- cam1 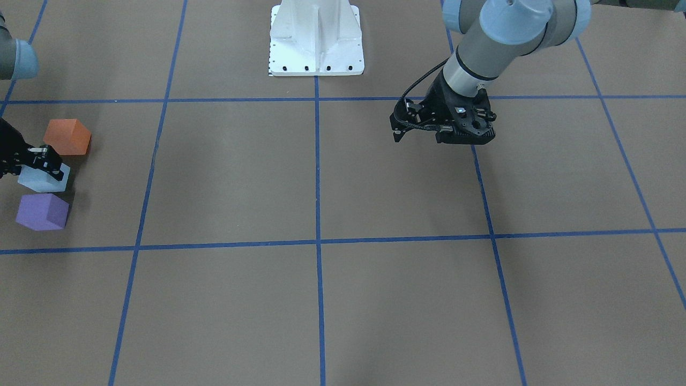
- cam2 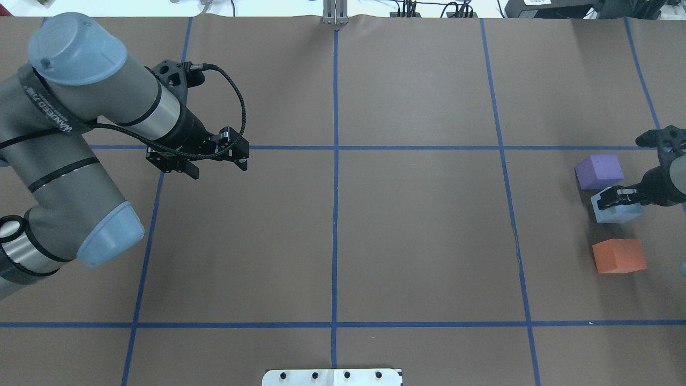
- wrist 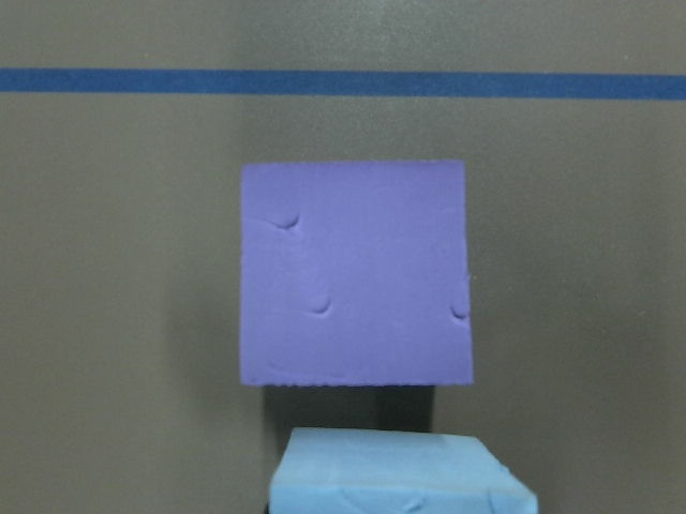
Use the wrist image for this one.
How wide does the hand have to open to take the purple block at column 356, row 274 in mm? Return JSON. {"estimate_mm": 60}
